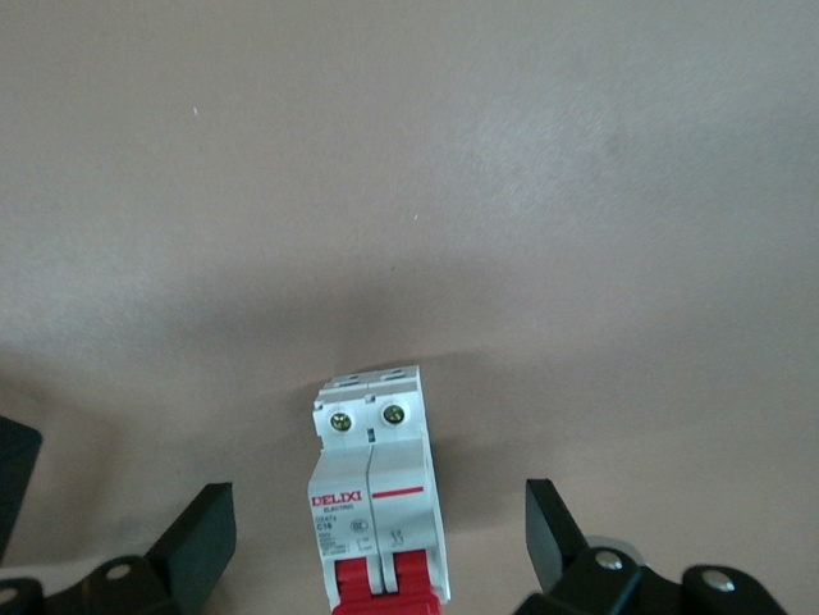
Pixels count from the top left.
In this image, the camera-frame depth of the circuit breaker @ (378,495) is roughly 5.8 in.
